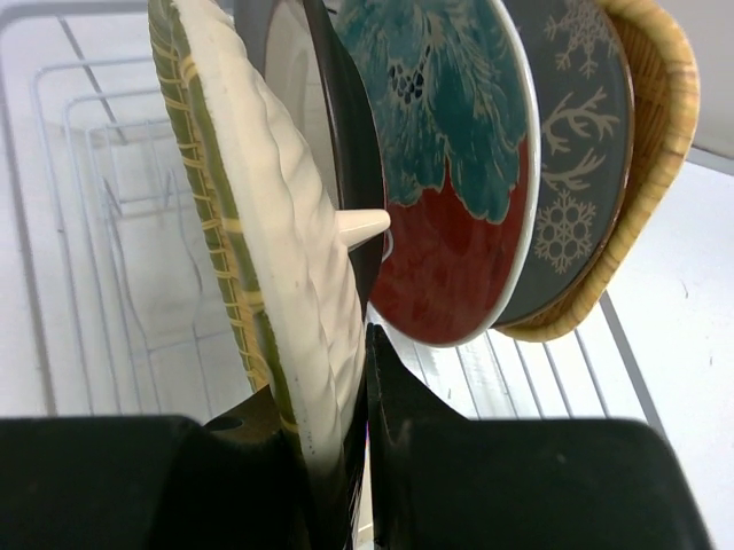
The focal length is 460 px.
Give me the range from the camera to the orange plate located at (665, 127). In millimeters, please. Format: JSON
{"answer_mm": 191}
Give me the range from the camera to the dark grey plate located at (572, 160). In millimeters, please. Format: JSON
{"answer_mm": 228}
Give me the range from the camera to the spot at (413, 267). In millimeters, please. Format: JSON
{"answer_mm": 291}
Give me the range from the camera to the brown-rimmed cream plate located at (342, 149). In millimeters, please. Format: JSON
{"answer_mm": 142}
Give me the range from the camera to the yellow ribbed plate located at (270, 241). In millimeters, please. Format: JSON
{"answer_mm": 67}
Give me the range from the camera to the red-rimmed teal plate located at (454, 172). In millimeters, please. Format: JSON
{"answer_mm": 238}
